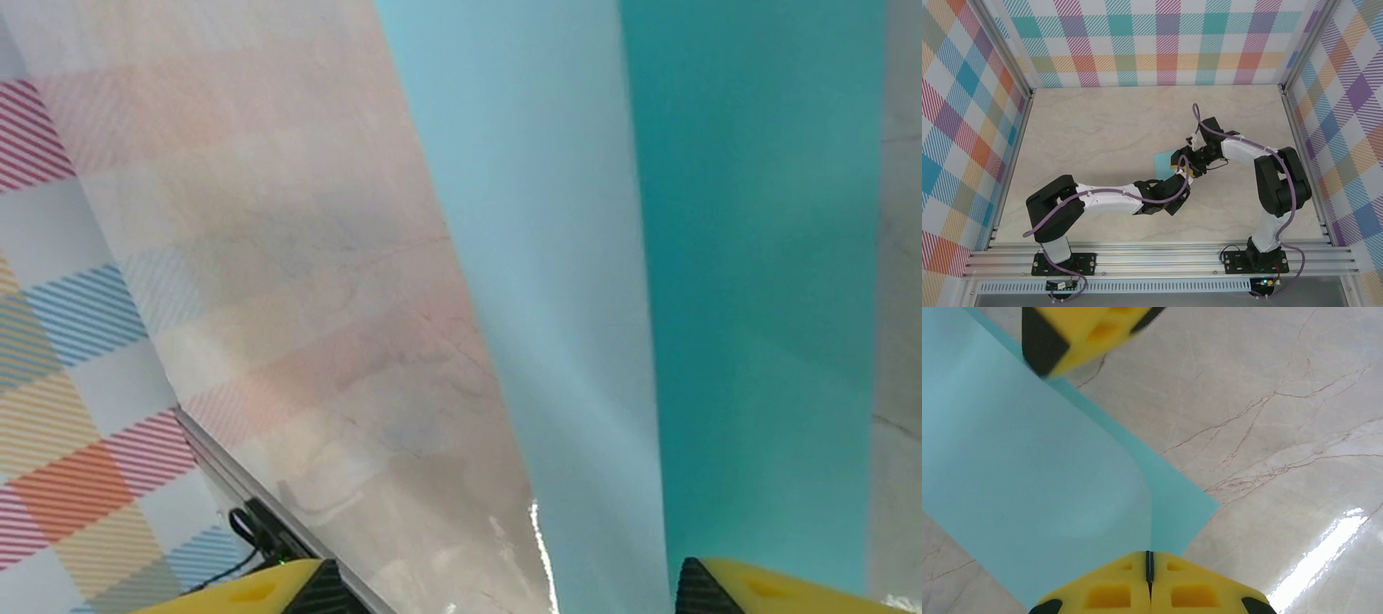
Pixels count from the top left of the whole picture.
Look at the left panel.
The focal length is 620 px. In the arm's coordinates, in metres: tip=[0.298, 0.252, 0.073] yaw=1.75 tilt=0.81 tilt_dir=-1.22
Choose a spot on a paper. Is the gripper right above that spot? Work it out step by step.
Paper: pixel (745, 258)
Where the gripper would land: (722, 410)
Offset right in the image ≈ -0.002 m
Offset up in the image ≈ 0.033 m
Image right, in the arm's axes = (cos(yaw), sin(yaw)) = (cos(1.75), sin(1.75)) = (-0.178, 0.984)
Image up, in the arm's axes = (-sin(yaw), cos(yaw)) = (-0.984, -0.178)
Move = offset right · image right + offset up · image up = -0.002 · (-0.178, 0.984) + 0.033 · (-0.984, -0.178) = (-0.032, -0.008) m
Goal = tip + move = (0.298, 0.252) + (-0.032, -0.008) = (0.266, 0.244) m
Distance to move = √((-0.032)² + (-0.008)²) = 0.033 m
Lined up (within 0.02 m)? 0.033 ≥ 0.02, so no
